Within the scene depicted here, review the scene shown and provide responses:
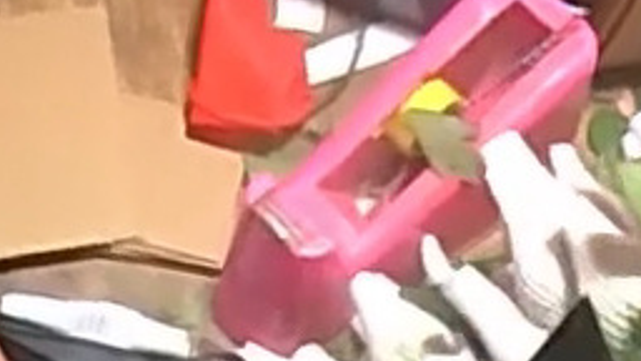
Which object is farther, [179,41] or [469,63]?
[179,41]

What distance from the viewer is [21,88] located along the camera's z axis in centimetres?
78.3

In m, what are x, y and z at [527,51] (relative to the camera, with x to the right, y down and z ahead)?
(0.098, -0.061, 0.705)

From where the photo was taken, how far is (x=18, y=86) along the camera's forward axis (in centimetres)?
78.3

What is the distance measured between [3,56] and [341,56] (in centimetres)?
18.1

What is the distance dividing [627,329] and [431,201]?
19.9 cm

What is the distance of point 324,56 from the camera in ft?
2.63

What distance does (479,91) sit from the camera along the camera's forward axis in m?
0.72

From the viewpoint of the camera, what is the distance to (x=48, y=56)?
779mm

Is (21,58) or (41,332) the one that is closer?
(41,332)

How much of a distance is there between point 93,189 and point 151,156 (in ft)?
0.11

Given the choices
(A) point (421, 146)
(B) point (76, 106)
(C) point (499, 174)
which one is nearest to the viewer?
(C) point (499, 174)

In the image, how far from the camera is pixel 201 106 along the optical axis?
2.449ft

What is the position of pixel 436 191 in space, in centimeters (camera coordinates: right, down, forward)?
(5.4, 0.5, 68.9)

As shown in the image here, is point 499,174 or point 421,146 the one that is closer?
point 499,174

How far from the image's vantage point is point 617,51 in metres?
0.77

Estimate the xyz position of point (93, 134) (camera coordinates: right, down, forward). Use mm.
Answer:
(-119, -24, 773)

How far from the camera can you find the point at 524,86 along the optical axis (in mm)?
709

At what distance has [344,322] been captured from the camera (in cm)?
69.1

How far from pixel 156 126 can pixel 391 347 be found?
0.21 m

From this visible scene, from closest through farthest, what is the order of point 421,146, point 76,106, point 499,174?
point 499,174
point 421,146
point 76,106

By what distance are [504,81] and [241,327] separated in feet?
0.56

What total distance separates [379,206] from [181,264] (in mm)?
109
